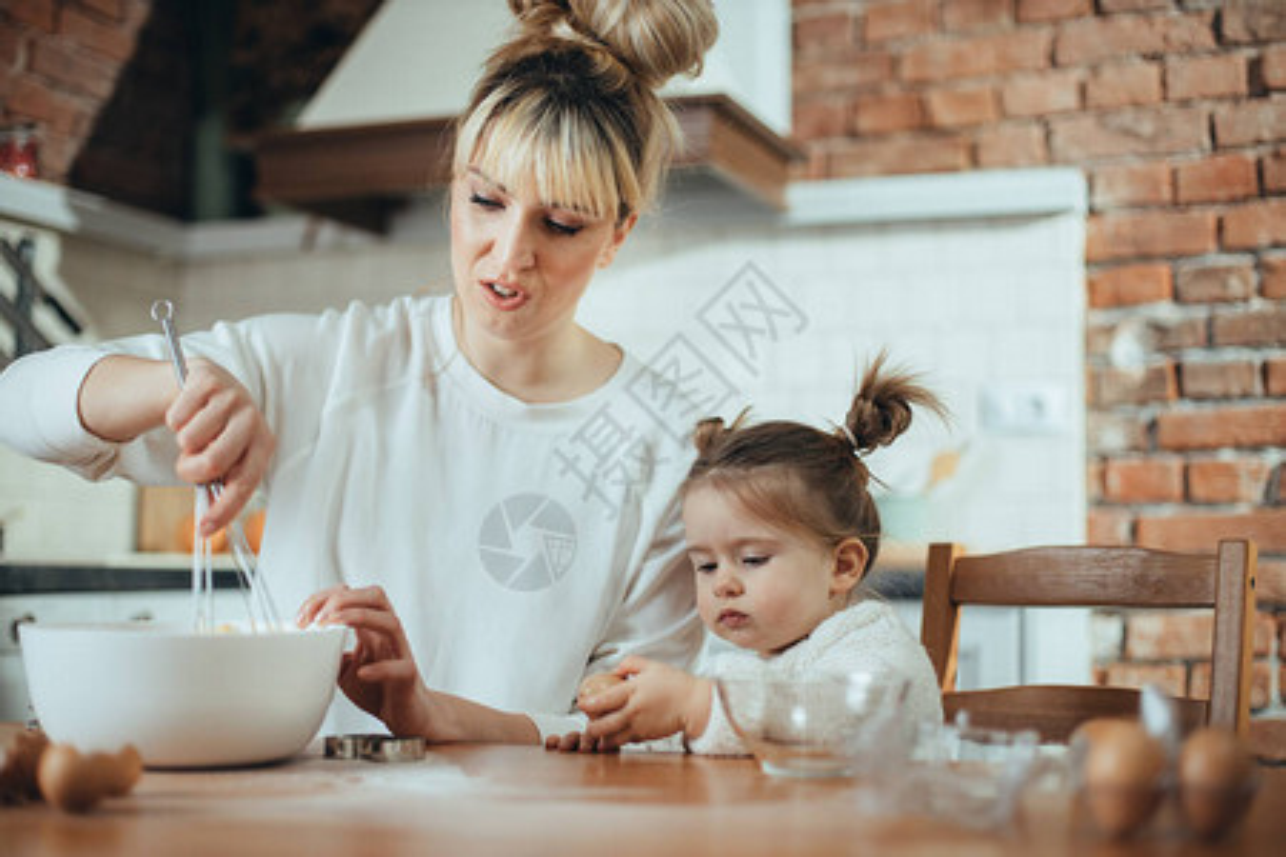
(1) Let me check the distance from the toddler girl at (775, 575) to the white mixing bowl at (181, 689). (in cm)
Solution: 66.9
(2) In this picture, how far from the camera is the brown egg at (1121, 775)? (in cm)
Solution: 127.0
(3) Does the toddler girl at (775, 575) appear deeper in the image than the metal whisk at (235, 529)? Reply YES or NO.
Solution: YES
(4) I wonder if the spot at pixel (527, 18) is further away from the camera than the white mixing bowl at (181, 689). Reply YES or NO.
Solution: YES
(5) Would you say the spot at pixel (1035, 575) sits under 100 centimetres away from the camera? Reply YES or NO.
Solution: NO
